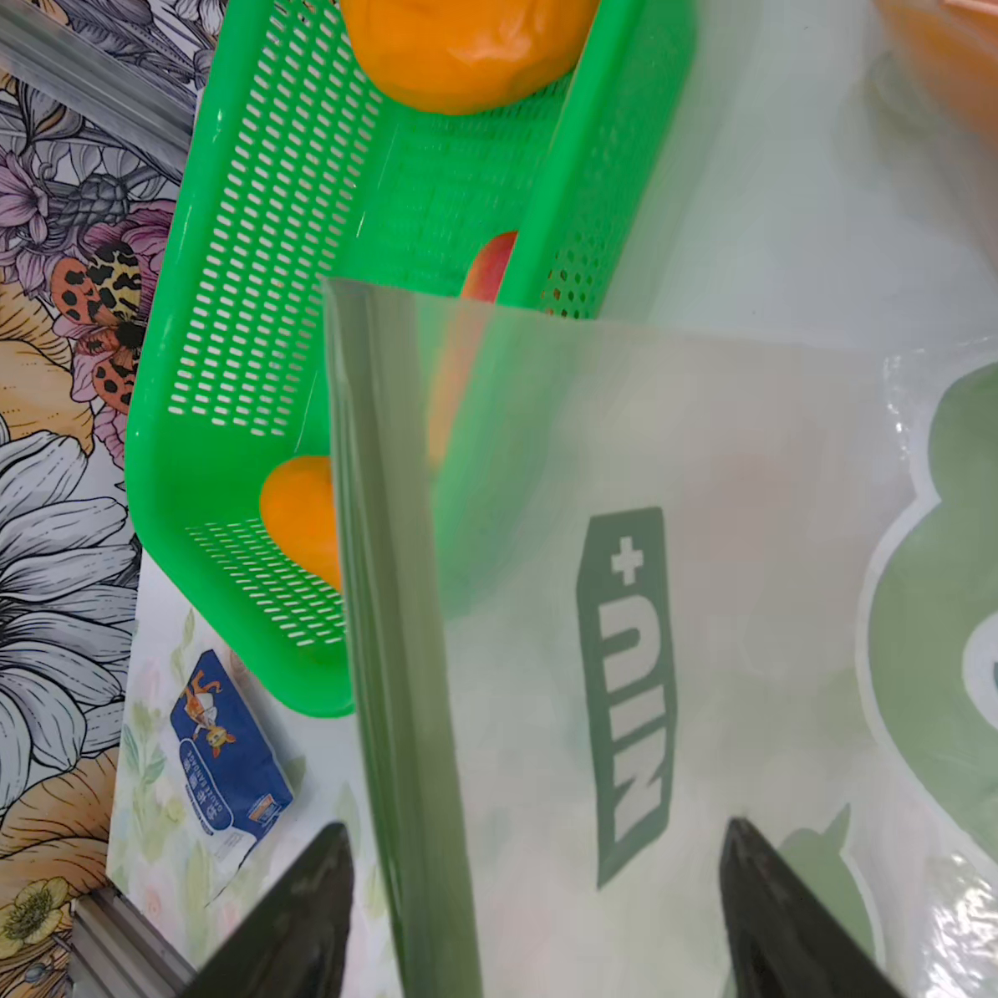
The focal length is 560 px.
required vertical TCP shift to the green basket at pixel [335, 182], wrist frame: up 10.9 centimeters
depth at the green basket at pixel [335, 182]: 34.9 centimeters
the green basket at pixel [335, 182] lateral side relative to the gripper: left
